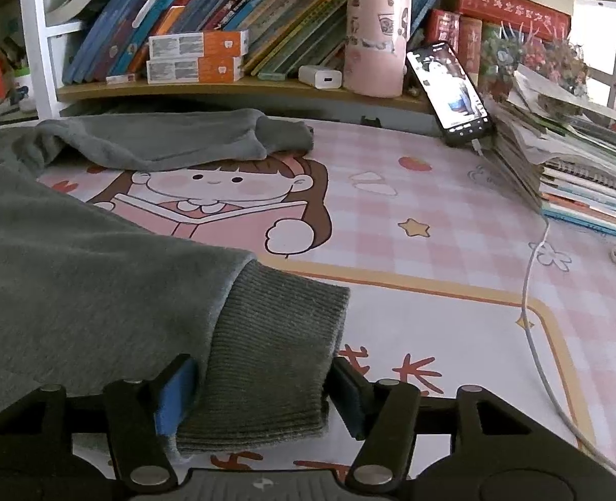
| 3D dist the spot at pixel (440, 411) to the spot at pixel (173, 8) | 62.7 cm |
| deeper of the spot at pixel (393, 154) and the spot at pixel (445, 270) | The spot at pixel (393, 154) |
| the spot at pixel (173, 8) or the spot at pixel (206, 433) in front | The spot at pixel (206, 433) |
| 3D dist the spot at pixel (186, 149) to the spot at pixel (445, 270) | 26.5 cm |
| depth of the spot at pixel (440, 411) | 8.3 cm |
